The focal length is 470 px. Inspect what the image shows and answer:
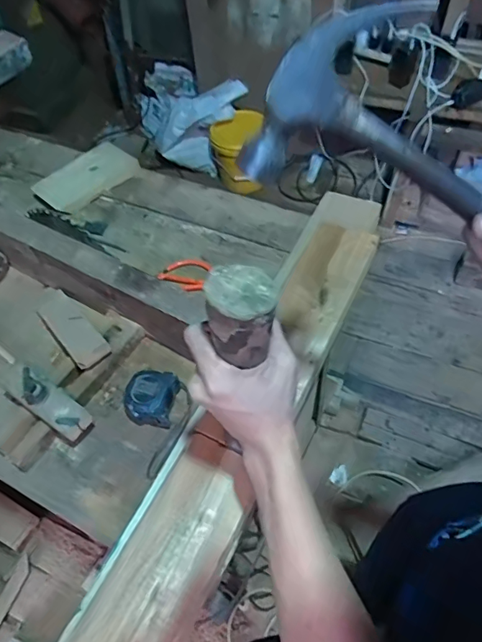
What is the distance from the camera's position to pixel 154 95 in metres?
2.335

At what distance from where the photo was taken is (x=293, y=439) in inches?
14.35

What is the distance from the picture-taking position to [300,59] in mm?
255

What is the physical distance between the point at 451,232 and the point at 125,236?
146.3 cm

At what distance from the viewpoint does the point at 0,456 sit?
614mm

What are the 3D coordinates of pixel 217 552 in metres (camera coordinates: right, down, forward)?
(-0.023, 0.224, 0.451)

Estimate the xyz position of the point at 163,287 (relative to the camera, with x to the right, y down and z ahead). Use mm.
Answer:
(-105, -45, 631)

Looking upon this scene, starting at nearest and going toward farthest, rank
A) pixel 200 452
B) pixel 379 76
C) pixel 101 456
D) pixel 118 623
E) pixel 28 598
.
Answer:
pixel 118 623, pixel 200 452, pixel 101 456, pixel 28 598, pixel 379 76

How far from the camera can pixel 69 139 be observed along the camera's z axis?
2.528 m

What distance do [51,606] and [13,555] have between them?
0.515 feet

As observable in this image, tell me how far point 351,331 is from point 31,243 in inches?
47.14

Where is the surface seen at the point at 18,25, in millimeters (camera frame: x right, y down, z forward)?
(-1024, -1361, 2141)

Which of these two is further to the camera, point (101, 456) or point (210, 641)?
point (210, 641)

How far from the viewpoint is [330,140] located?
1990 mm

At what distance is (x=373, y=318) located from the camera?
1.690m

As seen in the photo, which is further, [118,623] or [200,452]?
[200,452]

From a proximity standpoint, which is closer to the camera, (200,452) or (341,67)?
(200,452)

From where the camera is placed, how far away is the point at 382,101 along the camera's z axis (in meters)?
1.647

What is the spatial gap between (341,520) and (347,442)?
0.239m

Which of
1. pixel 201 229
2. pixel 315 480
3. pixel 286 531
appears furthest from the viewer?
pixel 315 480

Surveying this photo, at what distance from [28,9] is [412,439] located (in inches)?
95.46

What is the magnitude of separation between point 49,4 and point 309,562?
2624 millimetres

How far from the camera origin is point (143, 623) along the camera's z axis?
1.362ft
